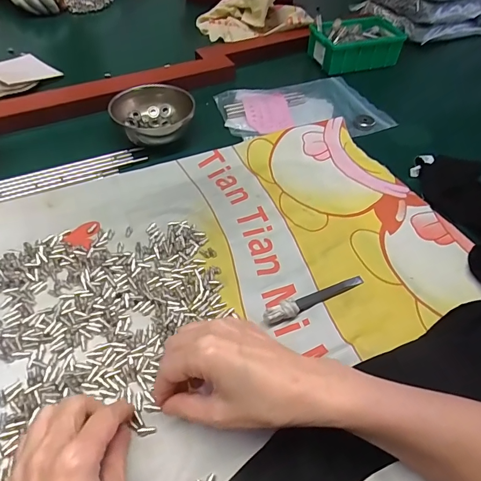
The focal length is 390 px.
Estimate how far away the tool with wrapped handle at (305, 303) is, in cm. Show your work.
Edge pixels: (263, 319), (362, 280)
Real size ≈ 9.8 cm
Size in pixels = √((362 - 263)² + (319 - 280)²) = 106 px
Depth = focal length × real size / size in pixels = 390 × 9.8 / 106 = 36.1 cm
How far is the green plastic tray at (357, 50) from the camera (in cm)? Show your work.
Edge pixels: (307, 51), (406, 39)
Real size ≈ 17.5 cm
Size in pixels = √((406 - 307)² + (51 - 39)²) = 100 px
Depth = focal length × real size / size in pixels = 390 × 17.5 / 100 = 68.2 cm
